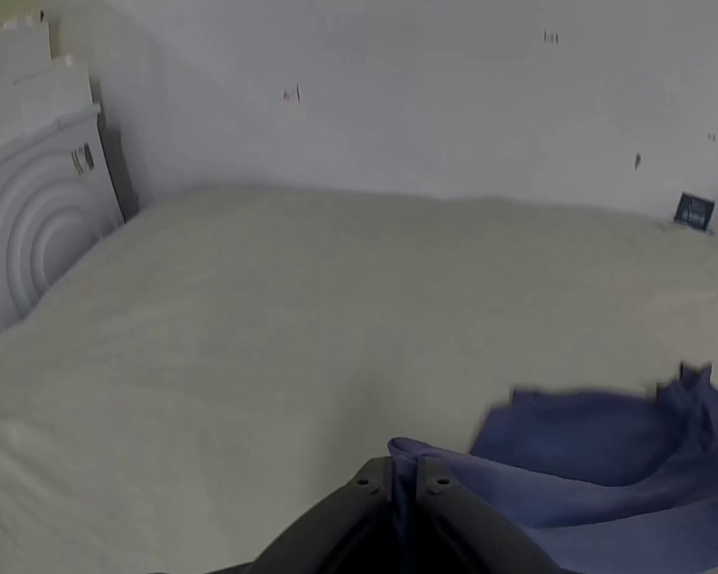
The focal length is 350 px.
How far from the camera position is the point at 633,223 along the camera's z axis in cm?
74.8

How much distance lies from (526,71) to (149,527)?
107.8cm

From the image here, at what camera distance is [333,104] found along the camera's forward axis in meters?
0.83

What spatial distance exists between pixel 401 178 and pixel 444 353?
2.061ft

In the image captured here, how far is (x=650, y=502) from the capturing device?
0.692ft

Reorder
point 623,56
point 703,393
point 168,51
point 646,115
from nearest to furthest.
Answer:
point 703,393, point 623,56, point 646,115, point 168,51

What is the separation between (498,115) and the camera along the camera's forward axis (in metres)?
0.77

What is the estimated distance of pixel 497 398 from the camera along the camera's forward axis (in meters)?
0.36

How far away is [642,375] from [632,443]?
0.14 m

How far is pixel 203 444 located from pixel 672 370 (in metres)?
0.63

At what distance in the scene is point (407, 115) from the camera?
81.8 cm

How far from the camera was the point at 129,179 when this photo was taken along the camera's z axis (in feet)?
3.38

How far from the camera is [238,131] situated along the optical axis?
90.4 centimetres

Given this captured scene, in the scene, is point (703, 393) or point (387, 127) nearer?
point (703, 393)

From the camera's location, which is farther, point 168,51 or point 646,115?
point 168,51

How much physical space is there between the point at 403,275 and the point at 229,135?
2.311 feet

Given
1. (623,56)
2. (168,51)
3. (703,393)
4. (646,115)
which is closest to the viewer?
(703,393)

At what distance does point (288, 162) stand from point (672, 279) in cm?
100.7

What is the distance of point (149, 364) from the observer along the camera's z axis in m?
0.41

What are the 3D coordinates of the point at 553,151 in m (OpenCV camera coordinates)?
(0.508, -0.375, 0.795)

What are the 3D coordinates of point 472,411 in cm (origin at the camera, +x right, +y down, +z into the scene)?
(12.2, 13.6, 35.1)

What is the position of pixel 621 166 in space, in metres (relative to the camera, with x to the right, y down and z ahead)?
(0.735, -0.364, 0.766)

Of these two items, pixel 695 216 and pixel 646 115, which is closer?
pixel 646 115
